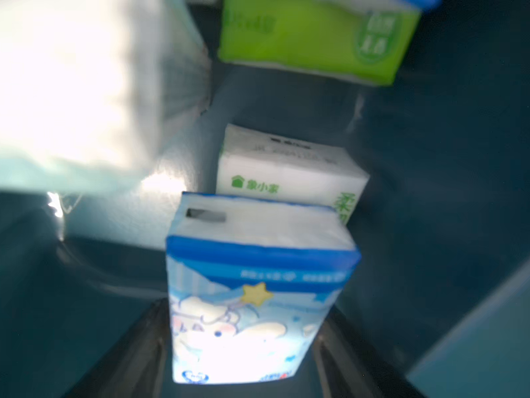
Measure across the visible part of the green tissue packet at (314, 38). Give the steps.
Real size ≈ 4.9 cm
Edges: (222, 27), (406, 49)
Size in pixels = sqrt((406 - 222)^2 + (49 - 27)^2) = 185 px
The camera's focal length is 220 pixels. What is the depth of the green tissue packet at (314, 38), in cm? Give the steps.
Depth = focal length * real size / size in pixels = 220 * 4.9 / 185 = 5.8 cm
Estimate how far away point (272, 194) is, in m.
0.074
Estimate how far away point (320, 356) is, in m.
0.087
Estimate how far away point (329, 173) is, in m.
0.071
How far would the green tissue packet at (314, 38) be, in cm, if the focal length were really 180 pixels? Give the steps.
Depth = focal length * real size / size in pixels = 180 * 4.9 / 185 = 4.8 cm
